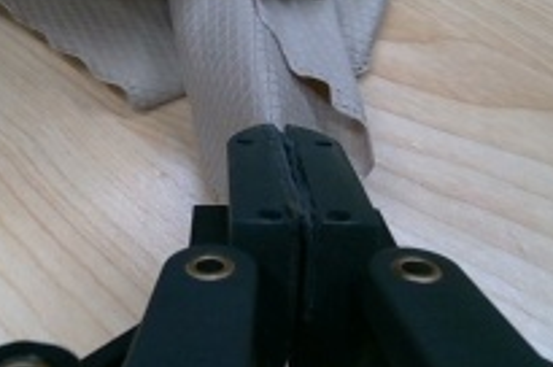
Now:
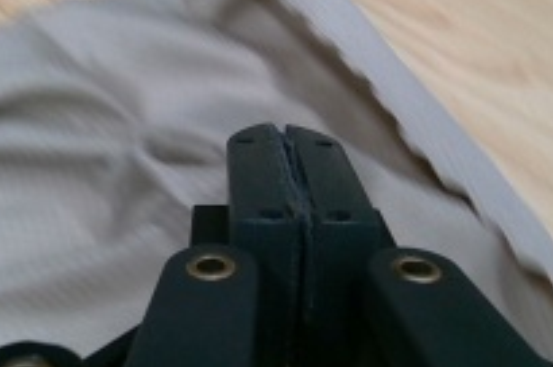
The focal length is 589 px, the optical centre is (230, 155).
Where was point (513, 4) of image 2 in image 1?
out of view
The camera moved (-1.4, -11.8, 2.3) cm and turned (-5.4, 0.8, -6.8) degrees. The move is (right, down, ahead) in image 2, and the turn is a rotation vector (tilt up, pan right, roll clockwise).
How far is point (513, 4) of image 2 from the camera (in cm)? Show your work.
In image 1: out of view, so can't triangulate
Depth by eye ≈ 21.9 cm
